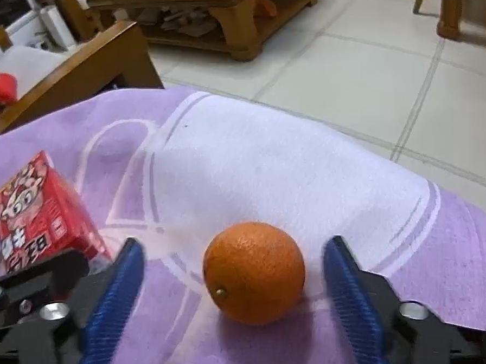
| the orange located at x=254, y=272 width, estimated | 1.4 in. |
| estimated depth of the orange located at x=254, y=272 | 4.1 in. |
